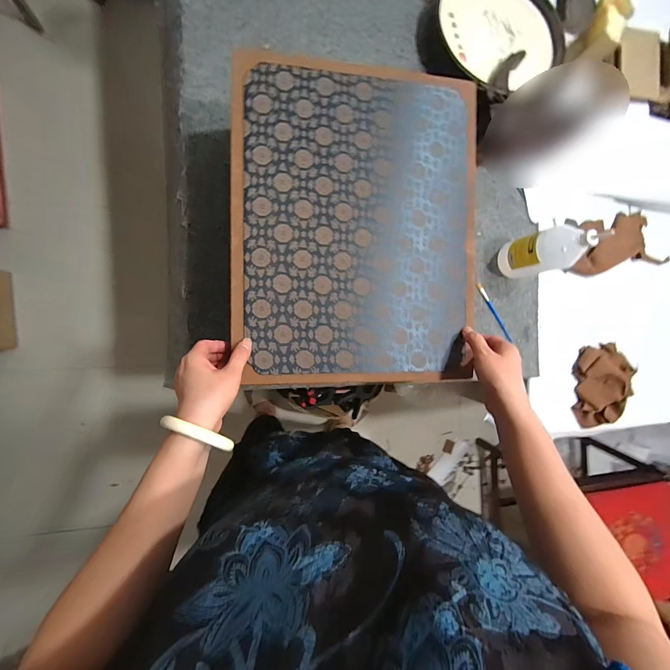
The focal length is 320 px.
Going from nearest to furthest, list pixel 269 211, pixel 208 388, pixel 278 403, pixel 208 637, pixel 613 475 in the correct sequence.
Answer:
pixel 208 637, pixel 208 388, pixel 269 211, pixel 278 403, pixel 613 475

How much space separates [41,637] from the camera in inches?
10.20

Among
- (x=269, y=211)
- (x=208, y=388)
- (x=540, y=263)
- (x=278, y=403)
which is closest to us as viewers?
(x=208, y=388)

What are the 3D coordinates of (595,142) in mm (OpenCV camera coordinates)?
(623, -461, 770)

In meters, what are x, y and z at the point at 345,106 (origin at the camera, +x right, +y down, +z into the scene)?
(0.015, -0.319, 0.448)

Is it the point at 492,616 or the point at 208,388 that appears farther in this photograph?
the point at 208,388

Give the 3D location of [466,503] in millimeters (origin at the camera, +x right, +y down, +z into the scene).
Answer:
(596, 767, 1461)

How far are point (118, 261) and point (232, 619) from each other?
4.805 feet

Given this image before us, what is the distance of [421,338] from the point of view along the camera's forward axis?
0.468 m

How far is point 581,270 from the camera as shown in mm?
734

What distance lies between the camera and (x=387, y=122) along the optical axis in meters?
0.456

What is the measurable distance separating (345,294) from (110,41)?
1.509 m

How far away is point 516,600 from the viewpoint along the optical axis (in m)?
0.186

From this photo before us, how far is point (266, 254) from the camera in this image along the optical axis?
1.419 ft

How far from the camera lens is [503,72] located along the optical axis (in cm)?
62.0

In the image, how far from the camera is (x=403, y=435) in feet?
4.718

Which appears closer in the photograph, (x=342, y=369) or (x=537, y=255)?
(x=342, y=369)

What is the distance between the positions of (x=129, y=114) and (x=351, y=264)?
1.411 m

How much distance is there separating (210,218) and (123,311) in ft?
3.457

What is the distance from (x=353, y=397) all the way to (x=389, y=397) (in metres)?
0.343

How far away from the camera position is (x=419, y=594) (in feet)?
0.585

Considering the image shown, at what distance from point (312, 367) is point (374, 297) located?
13.1 centimetres

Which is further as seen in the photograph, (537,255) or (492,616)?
(537,255)
